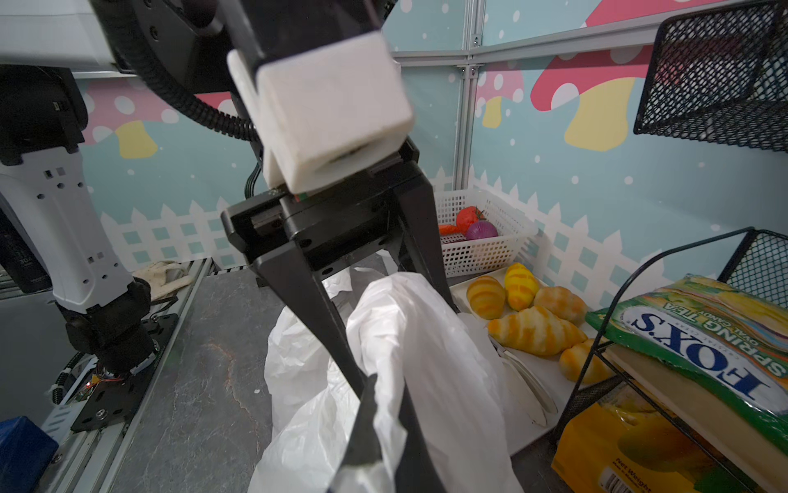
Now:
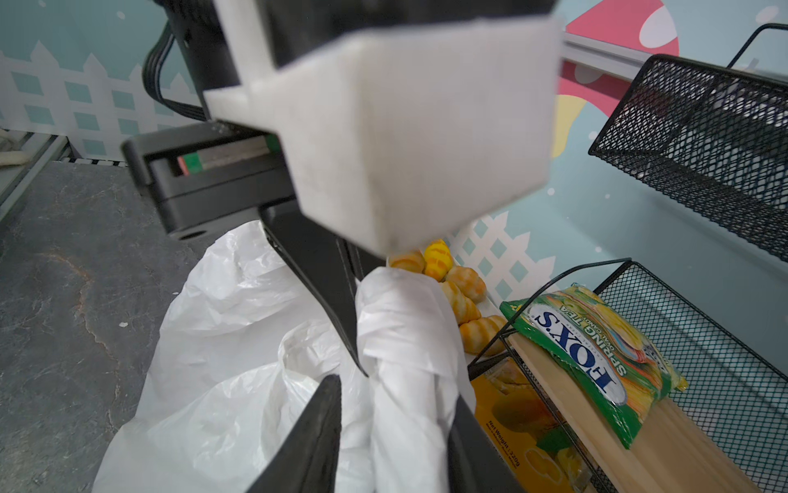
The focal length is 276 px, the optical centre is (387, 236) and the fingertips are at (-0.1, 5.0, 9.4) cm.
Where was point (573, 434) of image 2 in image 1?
[728, 462]
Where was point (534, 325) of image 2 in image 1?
[633, 332]
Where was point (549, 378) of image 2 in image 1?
[670, 393]
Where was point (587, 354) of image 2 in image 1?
[713, 354]
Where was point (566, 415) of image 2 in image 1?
[706, 436]
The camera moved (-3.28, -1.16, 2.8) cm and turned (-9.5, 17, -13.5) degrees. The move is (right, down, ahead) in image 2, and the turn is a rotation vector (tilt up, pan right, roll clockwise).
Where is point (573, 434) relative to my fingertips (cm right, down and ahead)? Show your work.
In image 1: (728, 462)
Lens distortion: small
With the camera's turn undone = (728, 462) rotated by (9.5, -17, 13.5) degrees = (517, 399)
Parallax in x = 517 − 573 = -56 px
Pixels from centre = 517 − 387 = 130 px
Depth = (focal length × move right − pixels from centre × move ahead) ÷ parallax = (276 × (-3.28) − 130 × 2.8) ÷ (-56) = (-905.28 − 364) ÷ (-56) = -1269.28 ÷ (-56) = 22.7 cm
Right of the camera ≈ 15.4 cm
Down from the camera ≈ 15.3 cm
From the fingertips = (right, down, depth) − fingertips = (15.4, 15.3, 22.7) − (-0.1, 5.0, 9.4) = (15.5, 10.3, 13.3) cm
Would the fingertips close on that exact spot? no
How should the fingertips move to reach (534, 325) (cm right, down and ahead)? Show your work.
In image 1: (633, 332)
Lens distortion: small
With the camera's turn undone = (633, 332) rotated by (9.5, -17, 13.5) degrees = (490, 306)
Parallax in x = 490 − 534 = -44 px
Pixels from centre = 490 − 387 = 103 px
Depth = (focal length × move right − pixels from centre × move ahead) ÷ parallax = (276 × (-3.28) − 103 × 2.8) ÷ (-44) = (-905.28 − 288.4) ÷ (-44) = -1193.68 ÷ (-44) = 27.1 cm
Right of the camera ≈ 14.6 cm
Down from the camera ≈ 8.2 cm
From the fingertips = (right, down, depth) − fingertips = (14.6, 8.2, 27.1) − (-0.1, 5.0, 9.4) = (14.7, 3.2, 17.7) cm
Would the fingertips close on that exact spot? no
